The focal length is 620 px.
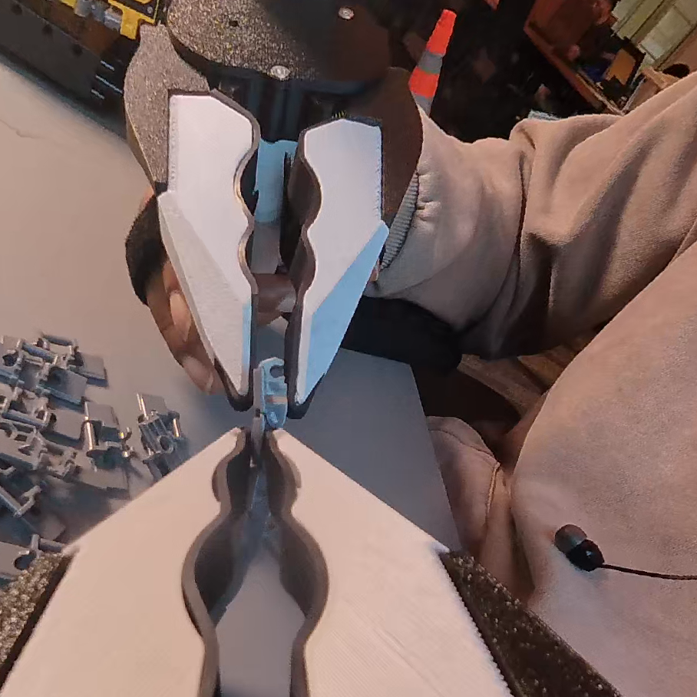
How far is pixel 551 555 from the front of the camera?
0.268 m

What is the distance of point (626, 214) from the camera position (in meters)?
0.403

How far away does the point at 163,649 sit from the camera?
0.229ft

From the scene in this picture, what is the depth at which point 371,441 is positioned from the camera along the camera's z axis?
1.068ft

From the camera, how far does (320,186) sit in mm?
195

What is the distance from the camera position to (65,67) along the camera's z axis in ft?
1.211

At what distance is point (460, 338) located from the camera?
46.6cm

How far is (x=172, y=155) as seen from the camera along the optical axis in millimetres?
189
